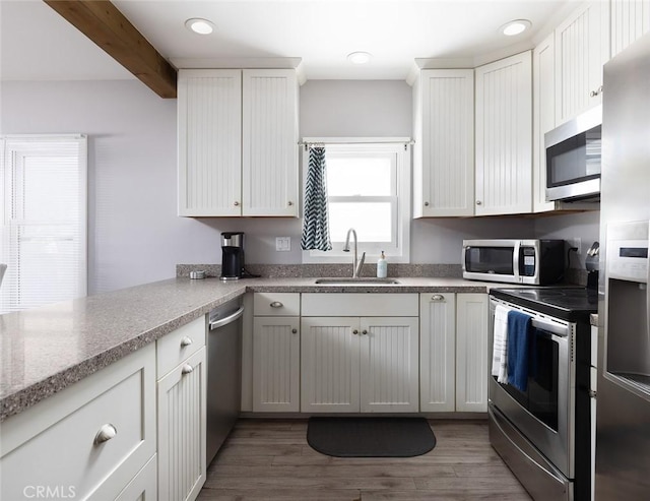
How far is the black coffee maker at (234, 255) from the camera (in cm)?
268.4
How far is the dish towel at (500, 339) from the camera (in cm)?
180.8
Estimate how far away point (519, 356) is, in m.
1.66
